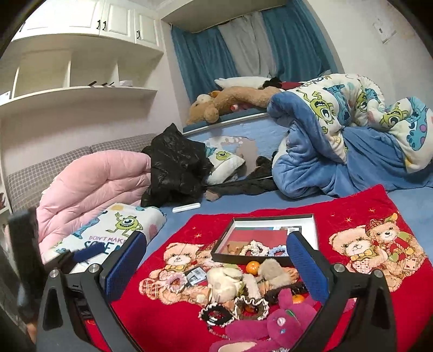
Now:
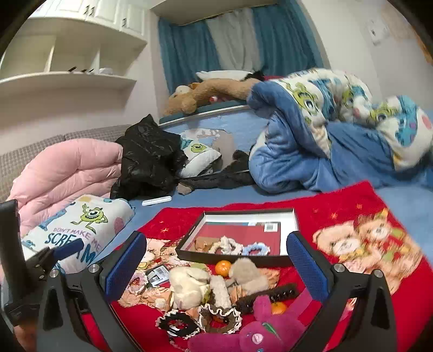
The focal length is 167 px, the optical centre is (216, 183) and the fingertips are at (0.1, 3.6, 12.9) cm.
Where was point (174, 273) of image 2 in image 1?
[212, 273]
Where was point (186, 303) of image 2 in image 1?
[223, 297]
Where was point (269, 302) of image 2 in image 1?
[291, 294]
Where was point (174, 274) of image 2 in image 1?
[212, 273]
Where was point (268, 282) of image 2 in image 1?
[290, 278]
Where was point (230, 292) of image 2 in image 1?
[259, 286]
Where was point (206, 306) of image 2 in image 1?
[241, 297]
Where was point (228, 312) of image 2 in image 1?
[259, 302]
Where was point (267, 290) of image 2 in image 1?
[289, 285]
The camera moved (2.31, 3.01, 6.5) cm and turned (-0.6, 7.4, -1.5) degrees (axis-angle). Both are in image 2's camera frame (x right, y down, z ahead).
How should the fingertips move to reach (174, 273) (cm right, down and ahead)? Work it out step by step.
In image 1: (212, 273)
Lens distortion: too large to triangulate
Depth ≈ 29.9 cm
Right of the camera ≈ -8.4 cm
Down from the camera ≈ 18.4 cm
From the fingertips = (right, down, depth) - fingertips = (-8.4, 18.4, 29.9) - (0.1, 3.6, 12.9) = (-8.5, 14.8, 17.0) cm
Is that point where the fingertips would close? no
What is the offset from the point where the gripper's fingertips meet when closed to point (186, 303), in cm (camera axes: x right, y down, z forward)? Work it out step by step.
In image 1: (223, 297)
Lens distortion: too large to triangulate
Depth ≈ 23.4 cm
Right of the camera ≈ -5.3 cm
Down from the camera ≈ 21.0 cm
From the fingertips = (right, down, depth) - fingertips = (-5.3, 21.0, 23.4) - (0.1, 3.6, 12.9) = (-5.4, 17.4, 10.5) cm
Is that point where the fingertips would close? no
